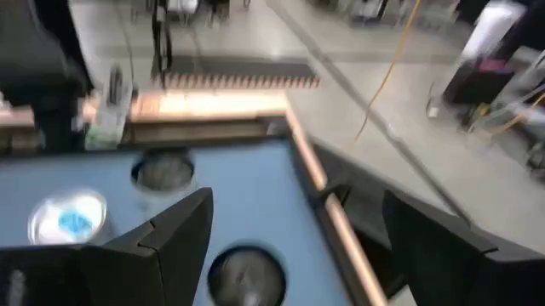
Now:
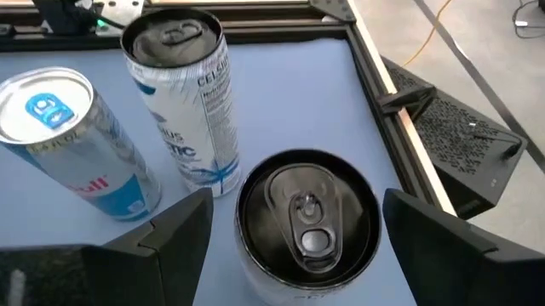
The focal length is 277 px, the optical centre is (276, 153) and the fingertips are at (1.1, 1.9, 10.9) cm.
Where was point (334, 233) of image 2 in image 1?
[260, 298]
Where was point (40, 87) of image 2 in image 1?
[67, 205]
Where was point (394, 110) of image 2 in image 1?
[324, 201]
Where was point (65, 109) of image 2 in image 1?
[86, 222]
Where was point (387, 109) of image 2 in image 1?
[319, 200]
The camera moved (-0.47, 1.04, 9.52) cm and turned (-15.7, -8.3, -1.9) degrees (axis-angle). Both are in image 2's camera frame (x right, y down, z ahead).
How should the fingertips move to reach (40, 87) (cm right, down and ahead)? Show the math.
Same point in image 1: (67, 205)
Lens distortion: small
Without the rotation = (67, 205) rotated by (15.7, 8.3, 1.9) degrees = (126, 121)
Shift in x = 126 − 40 = 86 px
Pixels from centre = 126 − 276 = -150 px
Depth = (focal length × move right − pixels from centre × move ahead) / shift = (277 × (-0.47) − (-150) × 9.52) / 86 = (-130.19 − (-1428)) / 86 = 1297.81 / 86 = 15.1 cm
Right of the camera ≈ -13.1 cm
Down from the camera ≈ -3.7 cm
Offset = (right, down, depth) − fingertips = (-13.1, -3.7, 15.1) − (1.1, 1.9, 10.9) = (-14.2, -5.6, 4.2) cm
Between the fingers? no
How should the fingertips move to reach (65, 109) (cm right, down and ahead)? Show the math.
Same point in image 1: (86, 222)
Lens distortion: small
Without the rotation = (86, 222) rotated by (15.7, 8.3, 1.9) degrees = (143, 137)
Shift in x = 143 − 65 = 78 px
Pixels from centre = 143 − 276 = -133 px
Depth = (focal length × move right − pixels from centre × move ahead) / shift = (277 × (-0.47) − (-133) × 9.52) / 78 = (-130.19 − (-1266.16)) / 78 = 1135.97 / 78 = 14.6 cm
Right of the camera ≈ -11.3 cm
Down from the camera ≈ -2.4 cm
Offset = (right, down, depth) − fingertips = (-11.3, -2.4, 14.6) − (1.1, 1.9, 10.9) = (-12.4, -4.3, 3.7) cm
Between the fingers? no
